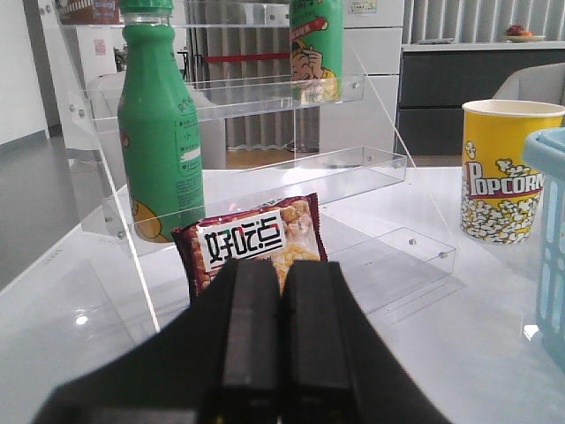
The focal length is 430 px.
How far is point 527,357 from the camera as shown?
382 mm

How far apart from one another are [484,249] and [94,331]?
0.477 metres

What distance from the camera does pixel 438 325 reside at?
1.406ft

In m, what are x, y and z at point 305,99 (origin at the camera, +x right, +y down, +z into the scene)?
(0.026, -0.112, 0.520)

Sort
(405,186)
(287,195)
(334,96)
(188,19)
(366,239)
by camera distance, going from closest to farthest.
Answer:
1. (287,195)
2. (188,19)
3. (334,96)
4. (366,239)
5. (405,186)

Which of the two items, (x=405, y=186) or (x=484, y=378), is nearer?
(x=484, y=378)

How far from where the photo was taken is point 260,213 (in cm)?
38.2

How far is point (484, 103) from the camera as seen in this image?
60.5cm

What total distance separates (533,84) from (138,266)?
1684 millimetres

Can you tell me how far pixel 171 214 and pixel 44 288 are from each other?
0.248 meters

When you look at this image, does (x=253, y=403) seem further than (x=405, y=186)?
No

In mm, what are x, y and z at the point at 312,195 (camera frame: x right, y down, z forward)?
(29, 3, 422)

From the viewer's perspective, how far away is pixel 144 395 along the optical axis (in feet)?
0.202

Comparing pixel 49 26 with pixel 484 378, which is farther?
pixel 49 26

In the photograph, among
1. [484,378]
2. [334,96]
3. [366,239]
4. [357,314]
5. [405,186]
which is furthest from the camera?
[405,186]

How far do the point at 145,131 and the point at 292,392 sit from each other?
1.034 feet

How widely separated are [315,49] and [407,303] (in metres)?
0.309

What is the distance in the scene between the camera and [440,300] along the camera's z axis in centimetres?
46.8

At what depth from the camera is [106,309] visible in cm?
46.8

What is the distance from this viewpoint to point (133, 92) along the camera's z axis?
351mm

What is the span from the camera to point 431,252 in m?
0.572

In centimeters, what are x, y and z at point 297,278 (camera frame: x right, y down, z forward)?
(0.3, 2.1, 10.4)

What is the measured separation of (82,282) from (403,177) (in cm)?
41.0
